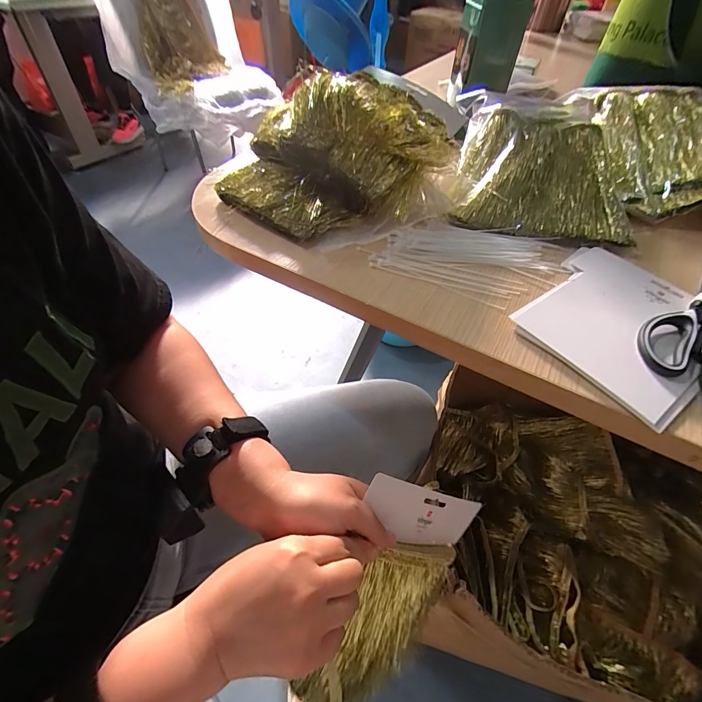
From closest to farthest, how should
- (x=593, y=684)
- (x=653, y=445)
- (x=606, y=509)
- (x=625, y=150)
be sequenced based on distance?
(x=653, y=445), (x=593, y=684), (x=625, y=150), (x=606, y=509)

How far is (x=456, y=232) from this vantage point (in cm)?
42.0

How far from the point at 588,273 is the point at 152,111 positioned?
1813 mm

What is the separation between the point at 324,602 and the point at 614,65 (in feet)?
2.785

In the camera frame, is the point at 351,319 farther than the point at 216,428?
Yes

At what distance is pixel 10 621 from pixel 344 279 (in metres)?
0.342

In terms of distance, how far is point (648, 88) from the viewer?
0.512m

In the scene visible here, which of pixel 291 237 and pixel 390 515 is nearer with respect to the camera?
pixel 390 515

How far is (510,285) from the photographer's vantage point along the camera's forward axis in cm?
37.6

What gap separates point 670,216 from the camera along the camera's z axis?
0.451m

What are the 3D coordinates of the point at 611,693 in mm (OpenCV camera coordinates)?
(263, 347, 366)

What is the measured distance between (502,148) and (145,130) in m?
2.345

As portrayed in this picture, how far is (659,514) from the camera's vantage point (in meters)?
0.588

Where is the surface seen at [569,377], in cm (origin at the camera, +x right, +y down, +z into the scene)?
(18.1, 2.2, 30.4)

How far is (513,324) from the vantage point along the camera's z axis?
0.333 meters

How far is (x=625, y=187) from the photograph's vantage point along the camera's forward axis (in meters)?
0.461

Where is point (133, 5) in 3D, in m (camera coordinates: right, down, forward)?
(-0.899, -1.428, 1.530)

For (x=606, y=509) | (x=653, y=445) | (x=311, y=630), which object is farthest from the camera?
(x=606, y=509)

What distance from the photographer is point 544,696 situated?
0.716 meters

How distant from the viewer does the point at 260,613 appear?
0.727ft

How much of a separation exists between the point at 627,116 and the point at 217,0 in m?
2.019

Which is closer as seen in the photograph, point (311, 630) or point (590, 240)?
point (311, 630)

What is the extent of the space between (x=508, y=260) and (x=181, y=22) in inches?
80.04
